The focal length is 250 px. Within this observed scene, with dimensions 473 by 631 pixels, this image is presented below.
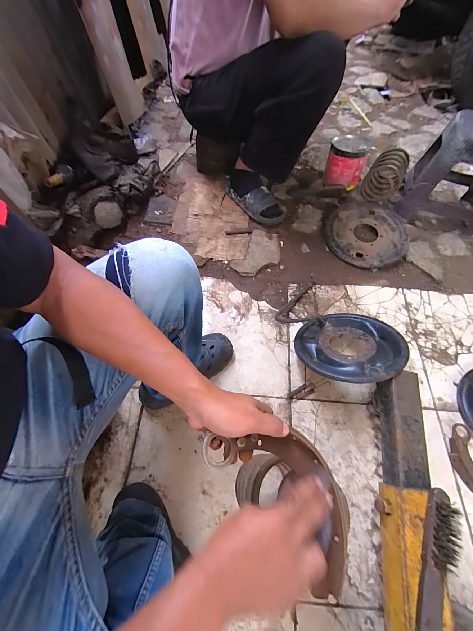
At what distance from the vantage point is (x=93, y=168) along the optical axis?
89.0 cm

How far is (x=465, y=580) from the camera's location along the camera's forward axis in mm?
522

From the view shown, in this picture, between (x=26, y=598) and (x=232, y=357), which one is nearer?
(x=26, y=598)

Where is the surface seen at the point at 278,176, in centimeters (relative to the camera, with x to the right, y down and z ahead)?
(15.2, -50.7, 90.0)

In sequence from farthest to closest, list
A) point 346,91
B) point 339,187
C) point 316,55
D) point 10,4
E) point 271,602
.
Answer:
1. point 346,91
2. point 339,187
3. point 10,4
4. point 316,55
5. point 271,602

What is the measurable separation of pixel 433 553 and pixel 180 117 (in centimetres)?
175.1

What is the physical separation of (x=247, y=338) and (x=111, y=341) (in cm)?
52.8

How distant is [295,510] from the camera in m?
0.267

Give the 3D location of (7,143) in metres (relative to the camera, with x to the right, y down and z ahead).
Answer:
(-0.557, -0.416, 0.597)

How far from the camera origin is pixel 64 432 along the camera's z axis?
1.043 ft

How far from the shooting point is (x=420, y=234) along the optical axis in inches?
37.95

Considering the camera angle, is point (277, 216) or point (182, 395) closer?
point (182, 395)

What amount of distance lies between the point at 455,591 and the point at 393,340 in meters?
0.531

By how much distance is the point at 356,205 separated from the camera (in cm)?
98.3

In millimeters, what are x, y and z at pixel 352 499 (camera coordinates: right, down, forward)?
(275, 435, 583)

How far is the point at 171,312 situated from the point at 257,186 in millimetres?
826

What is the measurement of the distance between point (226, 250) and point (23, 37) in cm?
80.4

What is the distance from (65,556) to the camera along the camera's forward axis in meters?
0.264

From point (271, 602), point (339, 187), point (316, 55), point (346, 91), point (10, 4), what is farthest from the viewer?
point (346, 91)

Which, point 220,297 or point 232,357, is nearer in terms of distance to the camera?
point 232,357

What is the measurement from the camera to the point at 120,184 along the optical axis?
901mm

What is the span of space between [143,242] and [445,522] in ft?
2.136

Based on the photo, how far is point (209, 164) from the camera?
3.508 ft
